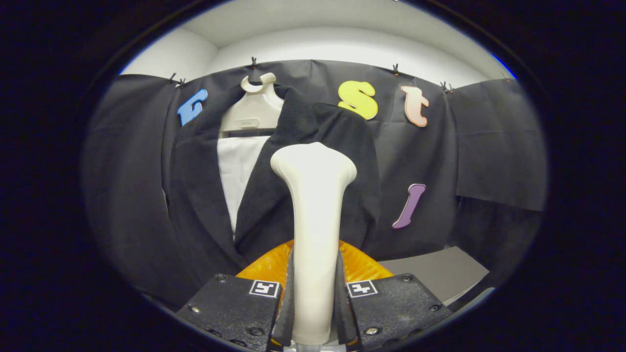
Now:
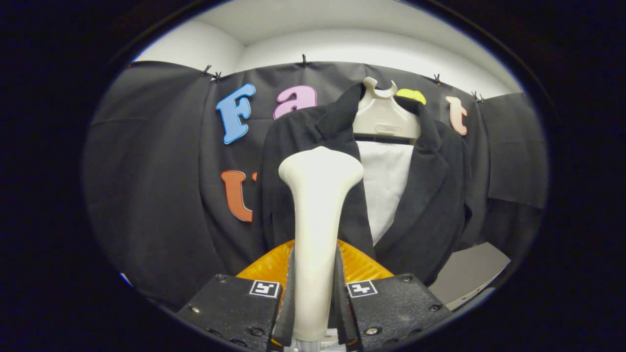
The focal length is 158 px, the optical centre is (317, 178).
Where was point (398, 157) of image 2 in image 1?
[251, 150]
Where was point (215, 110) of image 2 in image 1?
[177, 115]
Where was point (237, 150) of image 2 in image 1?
hidden
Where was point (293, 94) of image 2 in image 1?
hidden
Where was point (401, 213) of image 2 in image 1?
[246, 204]
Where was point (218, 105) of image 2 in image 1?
[179, 110]
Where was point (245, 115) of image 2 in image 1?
hidden
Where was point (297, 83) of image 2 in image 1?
hidden
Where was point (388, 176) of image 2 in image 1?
[237, 168]
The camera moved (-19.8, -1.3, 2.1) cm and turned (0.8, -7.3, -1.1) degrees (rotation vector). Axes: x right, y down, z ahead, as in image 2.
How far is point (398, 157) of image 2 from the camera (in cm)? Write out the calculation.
In image 1: (251, 150)
Lens distortion: too large to triangulate
Depth by eye ≈ 21.4 cm
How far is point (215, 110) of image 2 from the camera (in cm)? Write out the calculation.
In image 1: (177, 115)
Lens distortion: too large to triangulate
Depth by eye ≈ 66.8 cm
